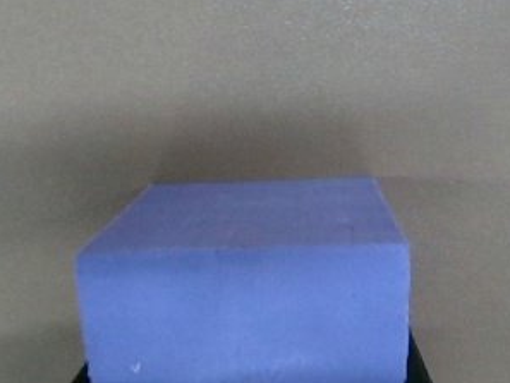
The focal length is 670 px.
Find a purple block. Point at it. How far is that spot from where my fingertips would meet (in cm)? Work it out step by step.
Where the fingertips would meet: pixel (258, 352), depth: about 16.4 cm
Purple block: pixel (248, 304), depth: about 11.5 cm
Ahead = object depth - fingertip depth = 11.5 - 16.4 = -4.9 cm
Right of the fingertips: about 0.1 cm
Down from the fingertips: about -2.6 cm
Total distance = sqrt(ahead^2 + right^2 + down^2) = sqrt((-4.9)^2 + 0.1^2 + (-2.6)^2) = 5.5 cm
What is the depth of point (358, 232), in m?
0.122
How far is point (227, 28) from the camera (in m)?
0.171
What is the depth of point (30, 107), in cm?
17.1
